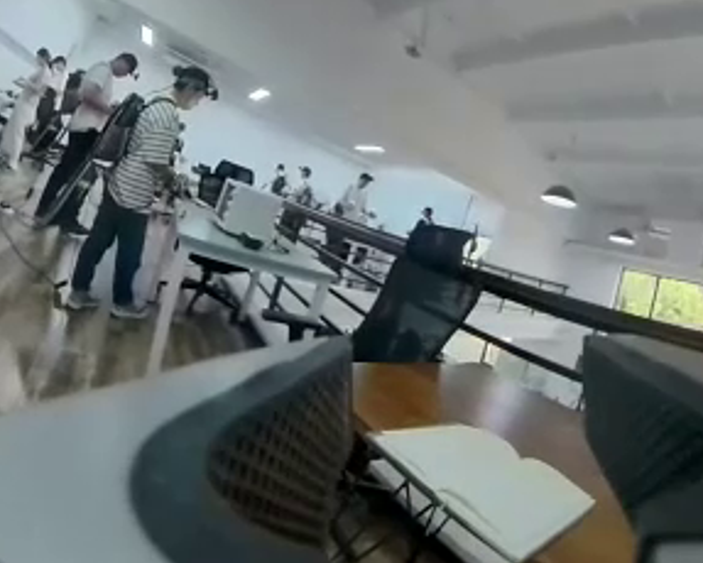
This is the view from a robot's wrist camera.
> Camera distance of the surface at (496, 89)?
456.9 cm
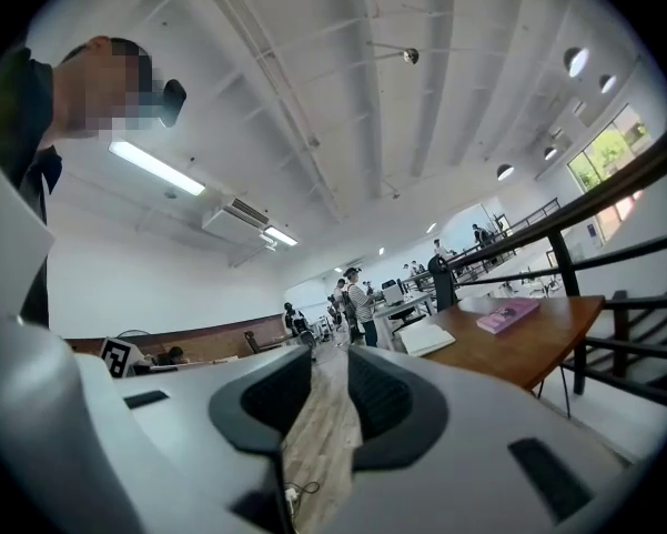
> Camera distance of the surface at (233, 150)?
188.0 cm
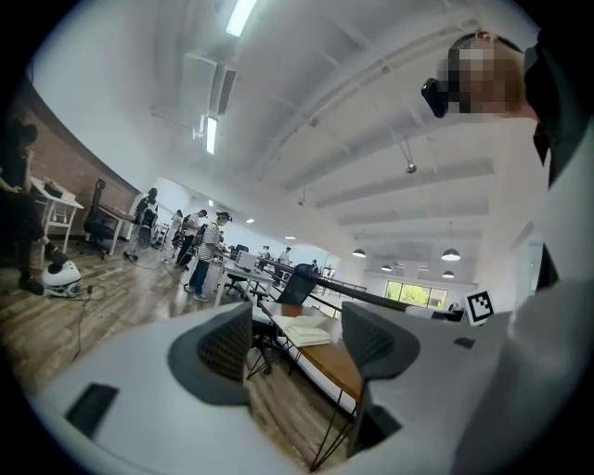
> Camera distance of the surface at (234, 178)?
401.6 cm
